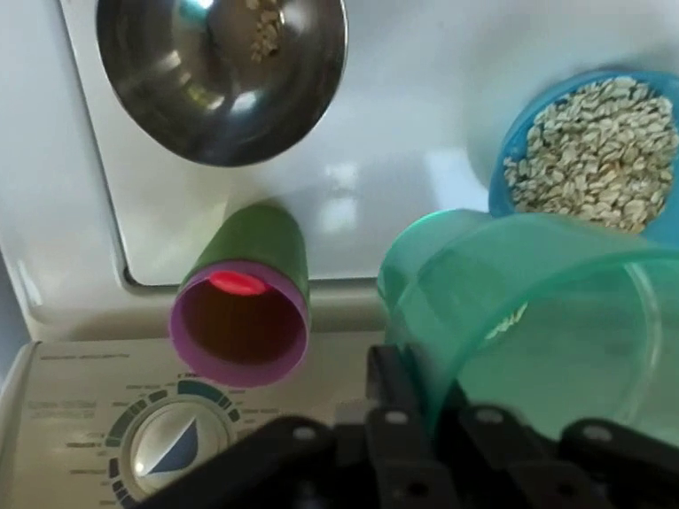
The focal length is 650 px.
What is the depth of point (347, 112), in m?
0.38
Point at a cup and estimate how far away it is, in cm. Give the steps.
Pixel: (240, 308)
Edges: (239, 211), (239, 387)
Apparent span = 387 - 211 = 176 px
True span: about 10.9 cm
Distance = focal length * true span / apparent span = 650 * 10.9 / 176 = 40.3 cm
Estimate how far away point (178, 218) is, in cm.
43.1
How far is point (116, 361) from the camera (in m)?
0.45
